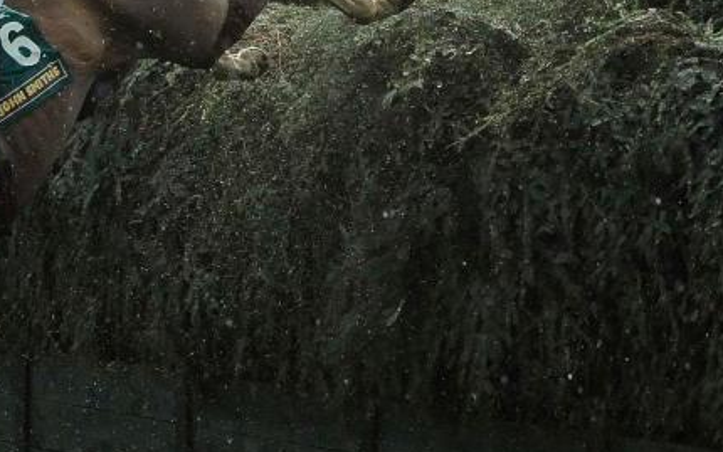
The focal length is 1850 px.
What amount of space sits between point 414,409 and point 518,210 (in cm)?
116

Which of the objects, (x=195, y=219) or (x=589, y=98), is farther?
(x=195, y=219)

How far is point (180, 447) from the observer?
871 centimetres

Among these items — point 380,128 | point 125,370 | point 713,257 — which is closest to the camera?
point 713,257

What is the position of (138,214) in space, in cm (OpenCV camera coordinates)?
(-103, -6, 858)

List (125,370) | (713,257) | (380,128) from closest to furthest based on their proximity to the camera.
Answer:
1. (713,257)
2. (380,128)
3. (125,370)

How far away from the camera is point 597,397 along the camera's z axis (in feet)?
22.4

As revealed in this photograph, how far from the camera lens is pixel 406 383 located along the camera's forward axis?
295 inches

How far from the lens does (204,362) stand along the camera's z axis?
8.42m

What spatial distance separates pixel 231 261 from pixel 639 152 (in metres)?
2.28

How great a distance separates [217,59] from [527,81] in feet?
6.16

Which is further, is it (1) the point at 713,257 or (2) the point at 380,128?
(2) the point at 380,128

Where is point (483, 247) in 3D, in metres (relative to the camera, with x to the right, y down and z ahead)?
(0.46, 0.08, 7.03)

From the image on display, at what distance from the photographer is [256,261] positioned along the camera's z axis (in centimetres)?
791

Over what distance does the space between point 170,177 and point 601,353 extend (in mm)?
2484

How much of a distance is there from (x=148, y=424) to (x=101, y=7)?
2.11 meters

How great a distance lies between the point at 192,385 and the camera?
28.2ft

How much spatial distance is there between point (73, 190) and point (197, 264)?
1016 mm

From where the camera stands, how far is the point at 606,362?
6.80 m

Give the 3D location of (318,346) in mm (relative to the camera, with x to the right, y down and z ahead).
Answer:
(-176, 498, 7656)

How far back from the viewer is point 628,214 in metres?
6.55

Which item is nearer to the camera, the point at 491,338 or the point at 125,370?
the point at 491,338

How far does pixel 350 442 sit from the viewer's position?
26.0ft
